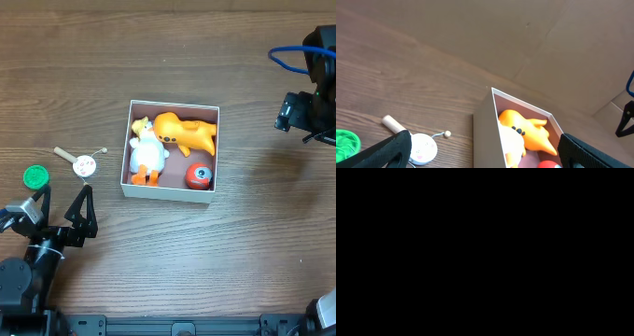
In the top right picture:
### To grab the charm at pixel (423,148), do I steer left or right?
left

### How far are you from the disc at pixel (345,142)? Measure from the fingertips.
19.4 centimeters

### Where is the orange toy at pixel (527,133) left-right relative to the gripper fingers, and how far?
right: 9.4 centimeters

